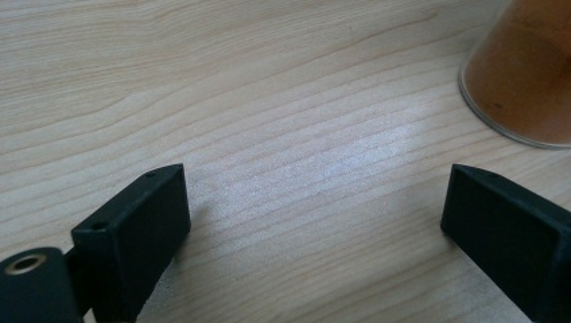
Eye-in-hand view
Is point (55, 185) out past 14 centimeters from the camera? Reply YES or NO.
NO
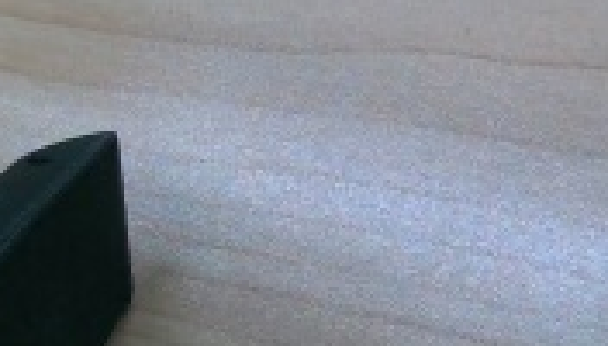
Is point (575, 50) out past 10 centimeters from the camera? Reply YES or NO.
NO
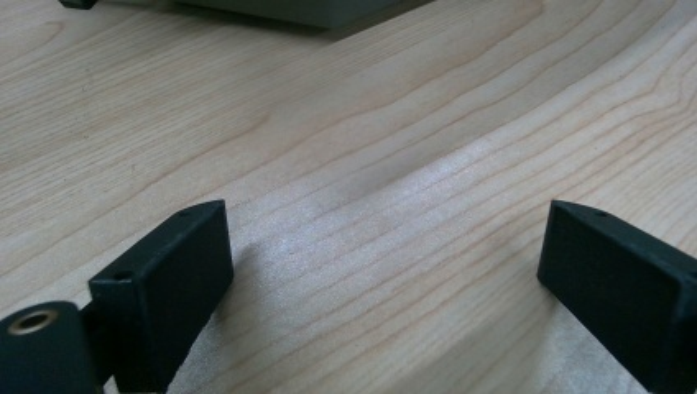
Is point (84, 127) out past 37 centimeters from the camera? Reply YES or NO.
NO
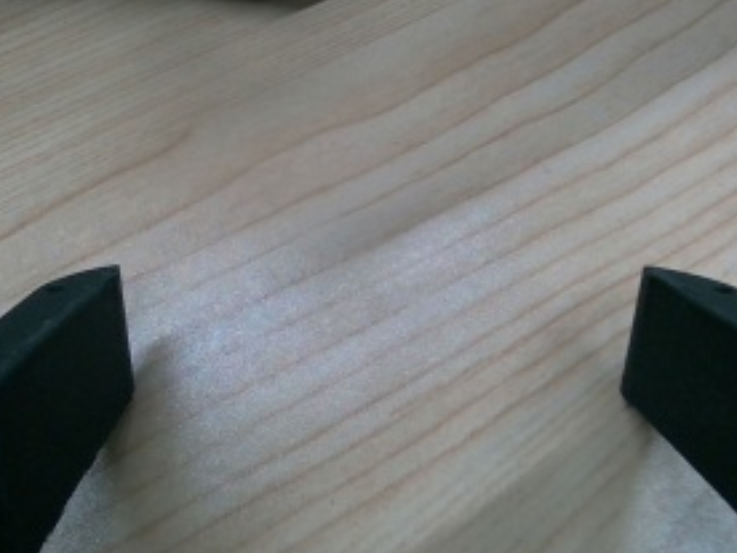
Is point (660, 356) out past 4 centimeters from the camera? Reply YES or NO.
YES
